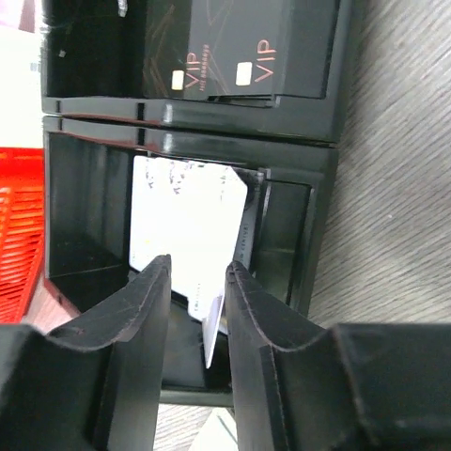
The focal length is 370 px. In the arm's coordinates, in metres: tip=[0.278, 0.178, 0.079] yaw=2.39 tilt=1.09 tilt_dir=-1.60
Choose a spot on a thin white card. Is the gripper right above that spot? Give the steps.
Thin white card: at (211, 333)
Where the gripper would land: (296, 249)
Error right in the image ~ -0.015 m
Error up in the image ~ -0.039 m
Image right, in the arm's axes = (cos(yaw), sin(yaw)) = (cos(2.39), sin(2.39)) = (-0.731, 0.683)
Image up, in the arm's axes = (-sin(yaw), cos(yaw)) = (-0.683, -0.731)
Move = error right * image right + error up * image up = -0.015 * (-0.731, 0.683) + (-0.039) * (-0.683, -0.731) = (0.038, 0.018) m
Target = tip + move = (0.278, 0.178) + (0.038, 0.018) = (0.316, 0.196) m
Length of the move = sqrt(0.038**2 + 0.018**2) = 0.042 m
Lined up (within 0.02 m)? 0.042 >= 0.02, so no
